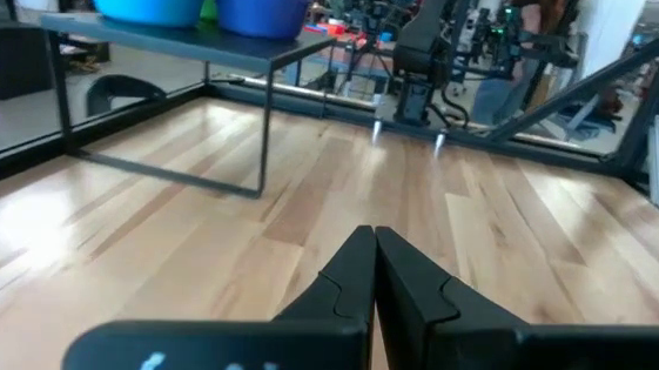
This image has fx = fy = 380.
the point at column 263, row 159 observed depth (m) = 0.37
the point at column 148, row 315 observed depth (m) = 0.24
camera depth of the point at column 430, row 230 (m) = 0.38
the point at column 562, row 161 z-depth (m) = 0.62
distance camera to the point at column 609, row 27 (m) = 3.59
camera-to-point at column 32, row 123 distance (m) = 2.51
